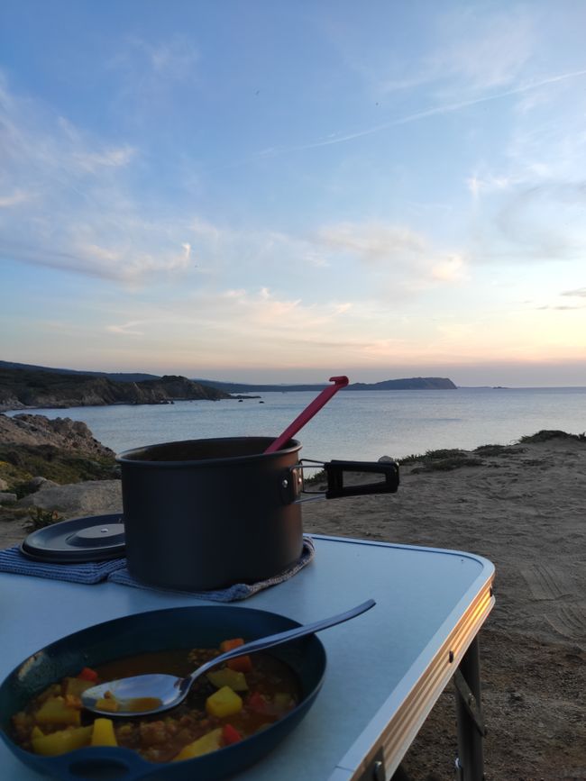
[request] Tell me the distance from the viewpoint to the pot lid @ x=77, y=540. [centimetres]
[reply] 86.7 centimetres or so.
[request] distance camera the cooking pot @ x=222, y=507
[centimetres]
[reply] 67.6 centimetres or so.
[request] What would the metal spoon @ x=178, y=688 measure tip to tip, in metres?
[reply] It comes to about 0.201 metres.
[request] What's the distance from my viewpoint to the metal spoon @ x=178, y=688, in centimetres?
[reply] About 54.2 centimetres from the camera.
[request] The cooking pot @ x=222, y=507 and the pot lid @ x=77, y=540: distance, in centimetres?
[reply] Just about 26.2 centimetres.
